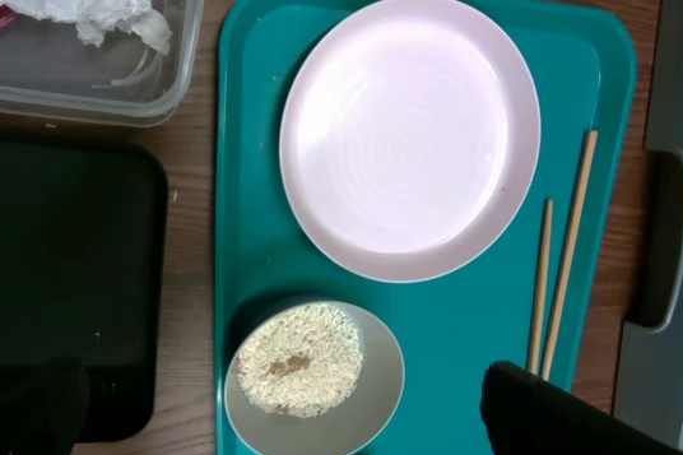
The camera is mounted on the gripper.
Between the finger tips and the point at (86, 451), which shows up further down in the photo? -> In the photo, the point at (86, 451) appears further down.
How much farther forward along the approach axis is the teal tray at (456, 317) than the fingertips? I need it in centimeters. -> Roughly 19.8 cm ahead of the tips.
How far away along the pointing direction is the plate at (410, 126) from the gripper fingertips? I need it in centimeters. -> The plate at (410, 126): 21.8 cm.
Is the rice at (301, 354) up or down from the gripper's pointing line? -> To aim directly at the rice at (301, 354), the end effector must shift, in its own frame, down.
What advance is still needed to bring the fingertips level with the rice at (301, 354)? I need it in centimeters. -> That'd be 15.3 cm.
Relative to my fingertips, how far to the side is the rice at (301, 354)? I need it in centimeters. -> My estimate is 1.1 cm to the right.
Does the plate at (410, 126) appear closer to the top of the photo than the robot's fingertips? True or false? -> True.
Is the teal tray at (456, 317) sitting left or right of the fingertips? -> Right, no doubt.
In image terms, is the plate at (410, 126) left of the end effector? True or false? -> False
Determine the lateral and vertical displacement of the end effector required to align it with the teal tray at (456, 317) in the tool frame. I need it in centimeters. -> It's 13.8 cm to the right and 13.8 cm down.
